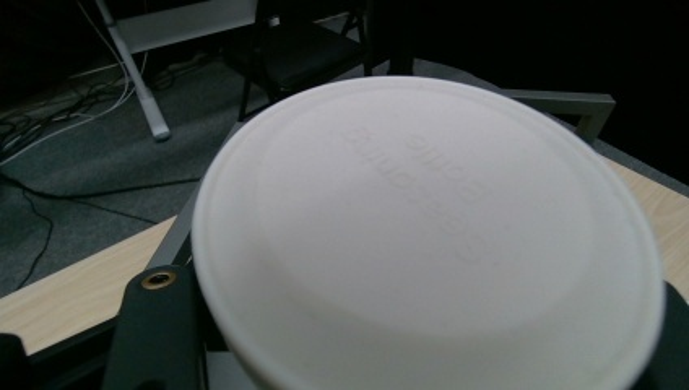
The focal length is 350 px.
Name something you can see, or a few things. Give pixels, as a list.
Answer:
- white lid [423, 236]

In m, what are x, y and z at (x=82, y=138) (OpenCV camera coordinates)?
(-1.404, -0.302, 1.870)

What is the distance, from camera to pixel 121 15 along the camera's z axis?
2027 millimetres

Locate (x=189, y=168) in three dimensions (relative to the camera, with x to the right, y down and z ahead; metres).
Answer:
(-0.736, -0.129, 1.667)

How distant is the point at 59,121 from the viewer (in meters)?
2.00

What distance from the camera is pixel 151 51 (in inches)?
89.85

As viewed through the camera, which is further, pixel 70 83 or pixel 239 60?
pixel 70 83

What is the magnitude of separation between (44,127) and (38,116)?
152 mm

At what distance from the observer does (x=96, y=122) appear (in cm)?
198.3

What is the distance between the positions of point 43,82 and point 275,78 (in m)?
1.79

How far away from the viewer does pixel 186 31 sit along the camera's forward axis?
2156 millimetres

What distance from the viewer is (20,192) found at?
1560 millimetres

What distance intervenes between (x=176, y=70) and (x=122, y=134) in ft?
2.53

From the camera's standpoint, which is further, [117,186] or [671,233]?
[117,186]

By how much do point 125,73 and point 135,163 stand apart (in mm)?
986

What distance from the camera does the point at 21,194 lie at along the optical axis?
5.098 feet

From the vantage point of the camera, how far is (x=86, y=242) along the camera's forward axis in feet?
4.40
